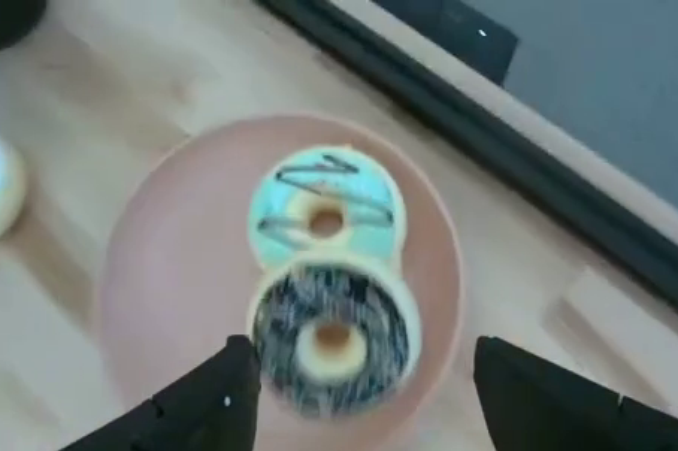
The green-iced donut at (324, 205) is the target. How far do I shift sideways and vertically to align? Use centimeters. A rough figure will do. Left by 1 cm and up by 0 cm.
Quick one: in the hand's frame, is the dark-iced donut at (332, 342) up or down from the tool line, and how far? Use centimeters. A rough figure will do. Down by 5 cm.
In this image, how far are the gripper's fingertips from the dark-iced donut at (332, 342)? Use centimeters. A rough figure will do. Roughly 10 cm.
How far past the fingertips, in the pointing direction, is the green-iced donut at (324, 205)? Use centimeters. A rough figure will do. Roughly 14 cm.
